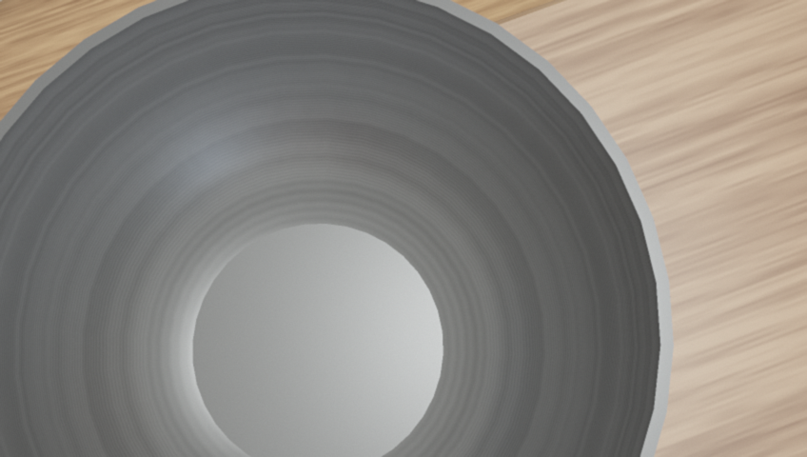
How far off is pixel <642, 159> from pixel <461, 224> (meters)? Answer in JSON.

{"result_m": 0.059}

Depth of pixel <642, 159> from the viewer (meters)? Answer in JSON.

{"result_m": 0.370}

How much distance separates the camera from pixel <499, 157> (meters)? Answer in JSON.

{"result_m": 0.341}

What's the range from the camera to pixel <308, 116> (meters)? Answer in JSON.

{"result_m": 0.353}

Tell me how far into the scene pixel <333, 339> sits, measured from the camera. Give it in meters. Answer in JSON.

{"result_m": 0.358}

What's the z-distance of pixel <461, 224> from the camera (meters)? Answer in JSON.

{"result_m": 0.356}

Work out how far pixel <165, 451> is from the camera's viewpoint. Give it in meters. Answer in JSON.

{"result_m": 0.348}

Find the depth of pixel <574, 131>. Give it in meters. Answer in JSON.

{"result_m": 0.313}

